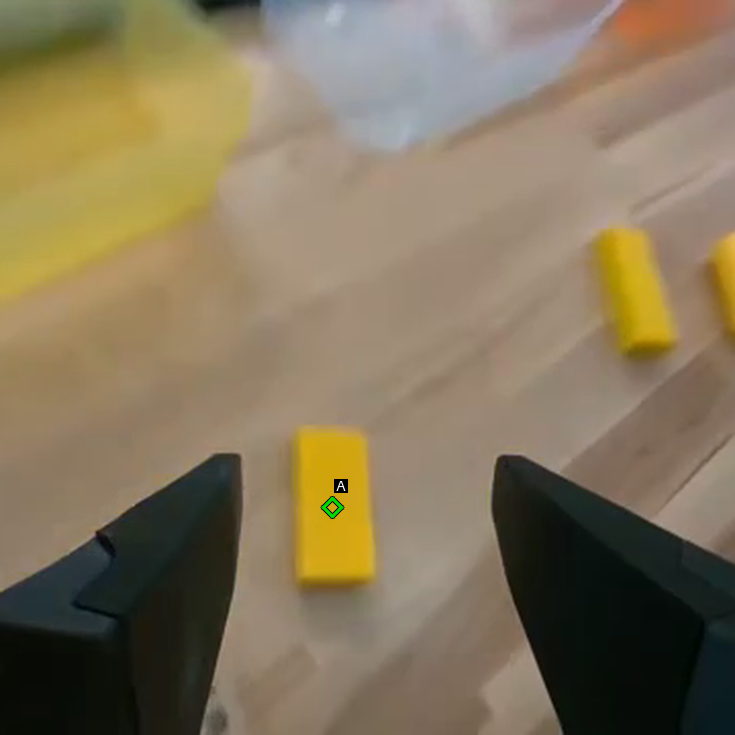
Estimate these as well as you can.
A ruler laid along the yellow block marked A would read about 6.4 centimeters.
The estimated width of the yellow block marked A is 3.1 centimeters.
